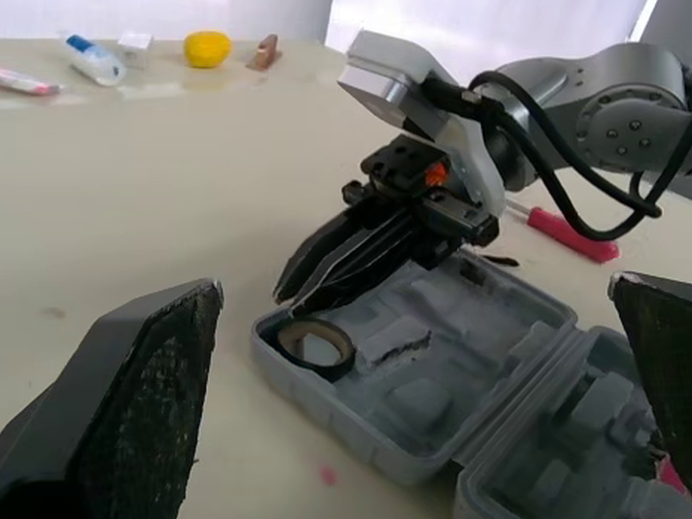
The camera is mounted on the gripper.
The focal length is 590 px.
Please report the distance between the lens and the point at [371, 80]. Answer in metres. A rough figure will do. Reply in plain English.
I'd estimate 0.24 m.

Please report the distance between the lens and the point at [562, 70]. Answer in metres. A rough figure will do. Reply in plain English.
I'd estimate 0.30 m.

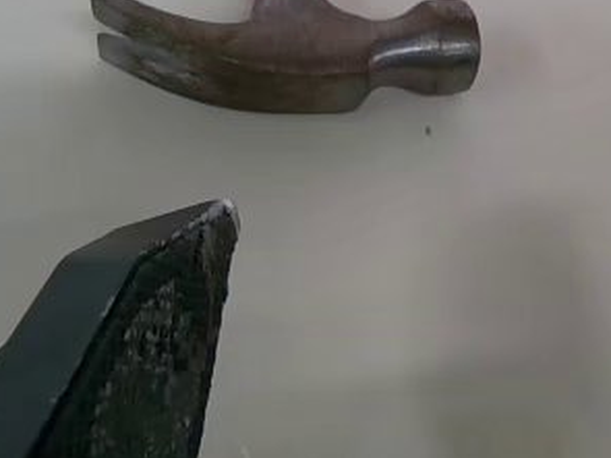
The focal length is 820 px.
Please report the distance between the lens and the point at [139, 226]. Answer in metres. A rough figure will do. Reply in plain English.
I'd estimate 0.09 m.

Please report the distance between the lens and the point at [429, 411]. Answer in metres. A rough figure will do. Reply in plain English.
I'd estimate 0.12 m.

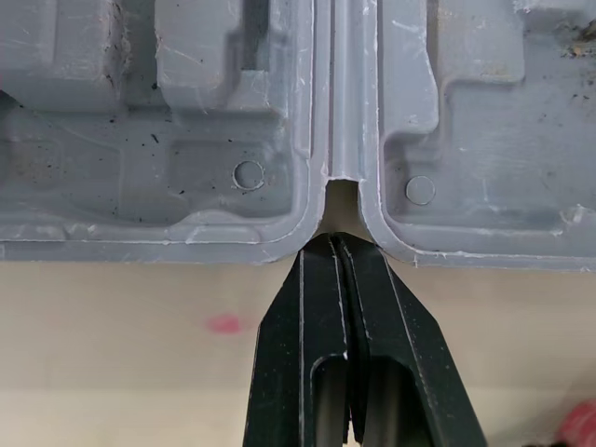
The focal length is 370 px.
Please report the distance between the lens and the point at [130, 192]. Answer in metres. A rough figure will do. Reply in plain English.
I'd estimate 0.10 m.

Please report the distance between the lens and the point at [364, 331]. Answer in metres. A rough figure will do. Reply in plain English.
I'd estimate 0.06 m.

